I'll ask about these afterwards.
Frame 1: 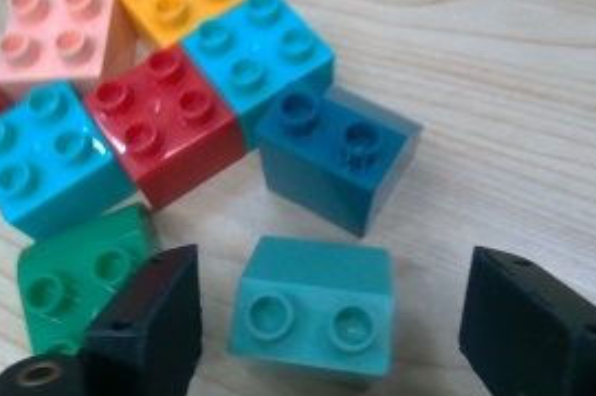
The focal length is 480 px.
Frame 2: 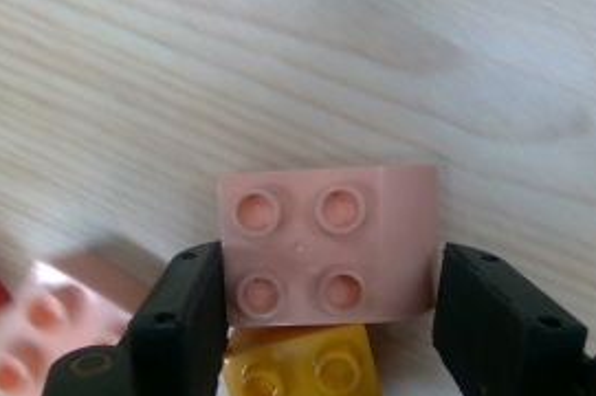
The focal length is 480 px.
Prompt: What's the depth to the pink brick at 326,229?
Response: Approx. 8.4 centimetres.

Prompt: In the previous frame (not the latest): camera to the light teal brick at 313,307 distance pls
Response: Approx. 9.8 centimetres.

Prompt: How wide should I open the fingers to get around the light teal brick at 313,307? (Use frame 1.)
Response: Approx. 3.2 centimetres.

